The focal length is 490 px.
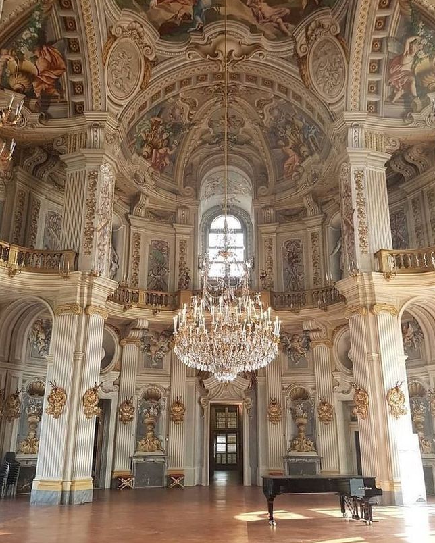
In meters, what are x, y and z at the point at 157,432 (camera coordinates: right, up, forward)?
(-2.21, -5.94, 17.85)

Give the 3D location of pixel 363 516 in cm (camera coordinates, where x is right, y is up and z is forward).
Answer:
(289, -486, 957)

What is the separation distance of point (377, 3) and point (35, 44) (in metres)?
10.4

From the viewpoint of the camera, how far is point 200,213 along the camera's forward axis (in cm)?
2189

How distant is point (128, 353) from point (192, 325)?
25.3ft

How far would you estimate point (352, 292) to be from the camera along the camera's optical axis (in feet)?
47.5

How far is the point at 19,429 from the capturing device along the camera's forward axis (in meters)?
15.2

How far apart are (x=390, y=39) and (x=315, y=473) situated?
14562mm

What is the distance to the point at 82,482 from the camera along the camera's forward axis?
42.1 ft

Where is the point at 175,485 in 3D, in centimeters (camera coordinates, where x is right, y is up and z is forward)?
(-149, -767, 1727)

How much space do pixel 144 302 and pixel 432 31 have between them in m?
12.6

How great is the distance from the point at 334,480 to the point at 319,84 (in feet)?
42.1

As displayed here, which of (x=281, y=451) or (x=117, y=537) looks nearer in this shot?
(x=117, y=537)

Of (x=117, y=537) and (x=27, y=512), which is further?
(x=27, y=512)

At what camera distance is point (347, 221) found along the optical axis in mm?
15493

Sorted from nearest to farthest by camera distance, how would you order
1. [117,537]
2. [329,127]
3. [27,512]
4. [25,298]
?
[117,537] < [27,512] < [25,298] < [329,127]

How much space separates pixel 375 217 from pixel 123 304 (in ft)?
29.1

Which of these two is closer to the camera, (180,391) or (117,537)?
(117,537)

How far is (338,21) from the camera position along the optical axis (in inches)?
617

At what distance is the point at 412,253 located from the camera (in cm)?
1427

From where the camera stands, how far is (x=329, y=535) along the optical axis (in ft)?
27.3

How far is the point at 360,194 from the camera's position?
603 inches

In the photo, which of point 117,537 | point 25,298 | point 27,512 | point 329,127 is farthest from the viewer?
point 329,127
